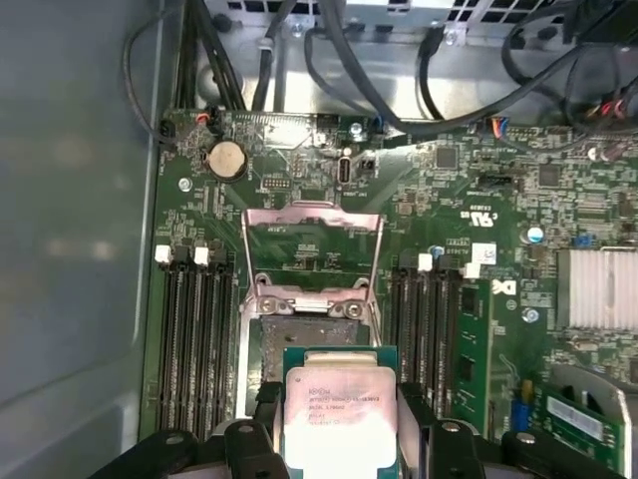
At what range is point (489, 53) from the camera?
0.240 meters

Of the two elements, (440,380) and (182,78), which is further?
(182,78)

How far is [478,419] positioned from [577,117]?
0.173m

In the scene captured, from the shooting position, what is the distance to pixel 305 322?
0.213 metres

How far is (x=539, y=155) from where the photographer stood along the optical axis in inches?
8.72

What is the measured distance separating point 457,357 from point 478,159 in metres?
0.110

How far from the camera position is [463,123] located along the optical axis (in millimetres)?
214

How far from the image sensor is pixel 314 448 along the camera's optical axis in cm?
15.0

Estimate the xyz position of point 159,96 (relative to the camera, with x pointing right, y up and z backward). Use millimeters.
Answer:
(-89, 84, -223)

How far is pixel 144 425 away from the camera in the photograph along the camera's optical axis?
21.3 centimetres

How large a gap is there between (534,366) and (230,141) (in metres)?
0.208

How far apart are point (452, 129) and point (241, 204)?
12.3cm

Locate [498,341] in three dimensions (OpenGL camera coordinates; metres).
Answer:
(0.100, -0.053, -0.215)

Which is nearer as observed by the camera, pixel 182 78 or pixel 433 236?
pixel 433 236

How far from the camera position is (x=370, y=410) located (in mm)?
151

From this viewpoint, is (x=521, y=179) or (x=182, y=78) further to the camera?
(x=182, y=78)

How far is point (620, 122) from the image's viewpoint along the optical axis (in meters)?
0.217
